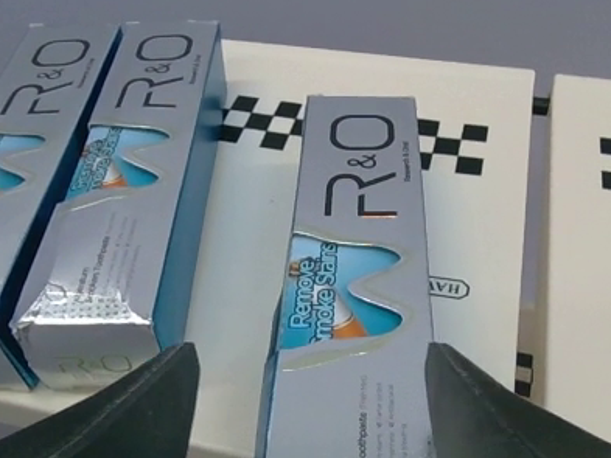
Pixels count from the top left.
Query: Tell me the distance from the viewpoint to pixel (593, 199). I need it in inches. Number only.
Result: 10.6
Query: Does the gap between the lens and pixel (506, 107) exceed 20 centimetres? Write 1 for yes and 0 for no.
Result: 1
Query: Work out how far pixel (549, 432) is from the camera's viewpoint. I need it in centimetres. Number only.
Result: 8.4
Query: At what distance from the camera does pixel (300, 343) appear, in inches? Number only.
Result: 7.2
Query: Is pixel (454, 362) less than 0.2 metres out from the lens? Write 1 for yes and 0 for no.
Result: 1
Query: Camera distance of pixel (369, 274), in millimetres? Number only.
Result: 199
